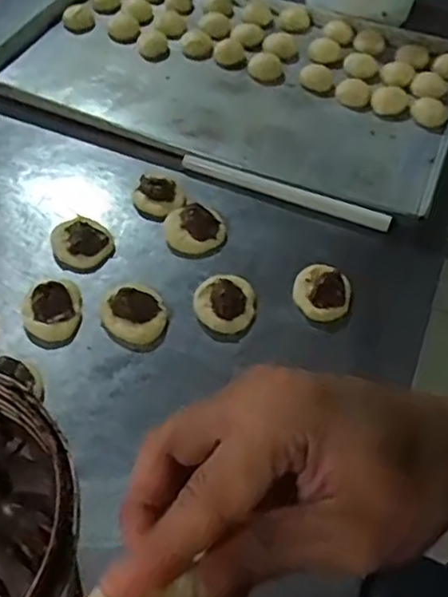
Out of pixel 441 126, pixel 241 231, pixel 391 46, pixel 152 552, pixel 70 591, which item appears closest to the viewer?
pixel 152 552

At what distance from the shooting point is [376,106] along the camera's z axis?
92.7 cm

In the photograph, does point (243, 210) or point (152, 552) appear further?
point (243, 210)

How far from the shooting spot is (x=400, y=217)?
30.04 inches

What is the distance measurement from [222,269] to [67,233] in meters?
0.20

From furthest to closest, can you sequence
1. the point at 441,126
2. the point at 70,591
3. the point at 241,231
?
the point at 441,126
the point at 241,231
the point at 70,591

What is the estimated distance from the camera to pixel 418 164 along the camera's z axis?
87.7 cm

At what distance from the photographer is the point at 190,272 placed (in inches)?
29.27

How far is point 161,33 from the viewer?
1008mm

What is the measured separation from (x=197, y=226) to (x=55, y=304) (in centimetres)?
20.1

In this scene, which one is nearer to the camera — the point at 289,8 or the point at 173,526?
the point at 173,526

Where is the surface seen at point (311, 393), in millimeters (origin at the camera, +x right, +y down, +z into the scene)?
(30, 32, 209)

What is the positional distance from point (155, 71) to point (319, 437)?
2.899 ft

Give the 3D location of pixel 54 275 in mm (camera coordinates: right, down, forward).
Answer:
(-205, -28, 719)

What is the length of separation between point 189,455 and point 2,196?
65.4cm

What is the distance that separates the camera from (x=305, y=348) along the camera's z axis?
0.69m

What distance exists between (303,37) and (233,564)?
98.9 cm

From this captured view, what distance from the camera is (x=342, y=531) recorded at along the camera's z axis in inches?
8.22

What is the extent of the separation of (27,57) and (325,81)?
18.88 inches

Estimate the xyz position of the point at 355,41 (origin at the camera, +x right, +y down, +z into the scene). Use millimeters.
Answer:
(227, -444, 1025)

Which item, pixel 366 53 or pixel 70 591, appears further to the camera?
pixel 366 53

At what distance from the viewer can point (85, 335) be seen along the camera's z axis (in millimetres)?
670

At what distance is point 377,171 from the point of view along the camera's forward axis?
33.43 inches
